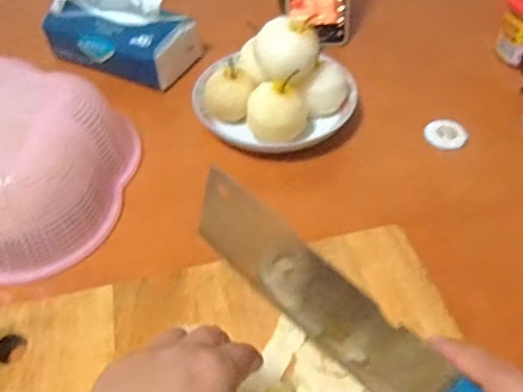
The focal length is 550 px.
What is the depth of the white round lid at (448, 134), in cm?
57.3
